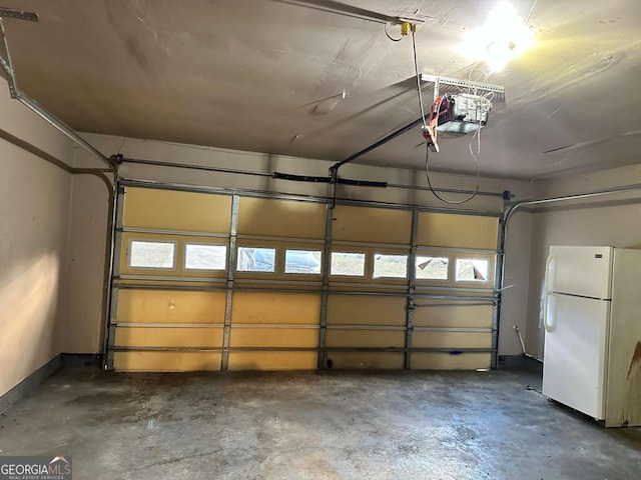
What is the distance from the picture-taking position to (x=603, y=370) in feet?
11.6

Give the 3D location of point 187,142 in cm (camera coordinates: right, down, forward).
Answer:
(-151, -111, 444)

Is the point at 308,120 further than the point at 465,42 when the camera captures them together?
Yes

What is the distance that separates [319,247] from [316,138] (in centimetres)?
144

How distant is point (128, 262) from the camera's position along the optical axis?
4.36 meters

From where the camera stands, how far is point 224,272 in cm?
459

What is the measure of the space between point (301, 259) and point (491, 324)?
2.76 meters

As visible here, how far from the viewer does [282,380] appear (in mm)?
4328

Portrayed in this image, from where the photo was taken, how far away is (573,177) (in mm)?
4852

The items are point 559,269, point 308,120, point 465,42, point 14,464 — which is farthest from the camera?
point 559,269

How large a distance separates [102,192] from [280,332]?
102 inches

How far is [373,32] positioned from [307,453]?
2.71 meters

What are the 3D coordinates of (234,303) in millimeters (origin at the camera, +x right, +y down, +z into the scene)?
(-1008, 749, 4609)

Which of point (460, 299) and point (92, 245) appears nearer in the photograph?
point (92, 245)

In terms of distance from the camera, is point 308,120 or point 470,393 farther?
point 470,393

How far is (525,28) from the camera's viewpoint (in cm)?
182

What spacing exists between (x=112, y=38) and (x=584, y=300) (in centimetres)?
433

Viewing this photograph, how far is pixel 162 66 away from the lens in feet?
8.09

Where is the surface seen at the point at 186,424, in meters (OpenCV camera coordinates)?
(-1.07, 1.47, 3.12)

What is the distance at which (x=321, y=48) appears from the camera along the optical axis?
2.13 metres

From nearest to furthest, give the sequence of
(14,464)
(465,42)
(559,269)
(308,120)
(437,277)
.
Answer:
(465,42) < (14,464) < (308,120) < (559,269) < (437,277)

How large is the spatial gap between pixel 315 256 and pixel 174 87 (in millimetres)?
2624

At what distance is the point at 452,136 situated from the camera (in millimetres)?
2510
